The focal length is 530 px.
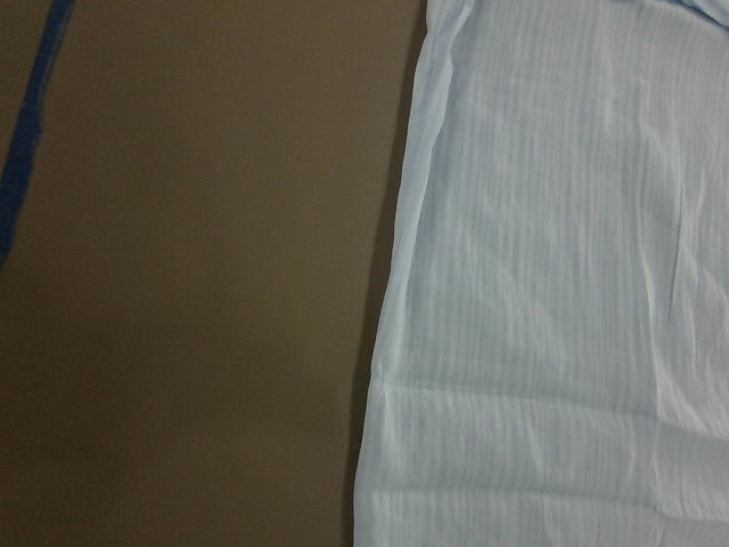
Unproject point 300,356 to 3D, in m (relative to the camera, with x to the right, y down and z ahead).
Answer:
(-0.027, 0.033, 0.219)

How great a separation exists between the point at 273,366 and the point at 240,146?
0.309ft

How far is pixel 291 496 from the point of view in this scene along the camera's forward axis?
0.209 m

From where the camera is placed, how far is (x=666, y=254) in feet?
0.913

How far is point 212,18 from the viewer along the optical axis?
0.764 ft

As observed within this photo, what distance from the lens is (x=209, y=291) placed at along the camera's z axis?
0.699 feet

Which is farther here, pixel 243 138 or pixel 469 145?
pixel 469 145

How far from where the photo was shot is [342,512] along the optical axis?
0.699 ft

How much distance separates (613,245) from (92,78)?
252 millimetres

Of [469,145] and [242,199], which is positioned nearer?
[242,199]

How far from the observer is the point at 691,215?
0.288m

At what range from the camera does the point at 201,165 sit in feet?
0.723

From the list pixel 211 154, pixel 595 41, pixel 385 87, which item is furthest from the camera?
pixel 595 41

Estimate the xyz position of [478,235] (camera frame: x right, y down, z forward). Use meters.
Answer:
(0.054, -0.020, 0.251)

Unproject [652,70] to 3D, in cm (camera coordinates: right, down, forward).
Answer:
(16.2, -11.7, 29.8)

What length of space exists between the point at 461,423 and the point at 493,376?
26mm

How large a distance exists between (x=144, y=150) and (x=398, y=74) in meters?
0.121

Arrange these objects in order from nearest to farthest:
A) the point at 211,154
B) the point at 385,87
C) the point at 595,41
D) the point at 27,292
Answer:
1. the point at 27,292
2. the point at 211,154
3. the point at 385,87
4. the point at 595,41

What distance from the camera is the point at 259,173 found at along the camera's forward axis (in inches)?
8.92

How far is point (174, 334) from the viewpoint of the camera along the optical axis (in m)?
0.207

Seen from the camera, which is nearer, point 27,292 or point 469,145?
point 27,292

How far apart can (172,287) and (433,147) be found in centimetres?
13.4

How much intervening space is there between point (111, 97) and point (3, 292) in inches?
3.41
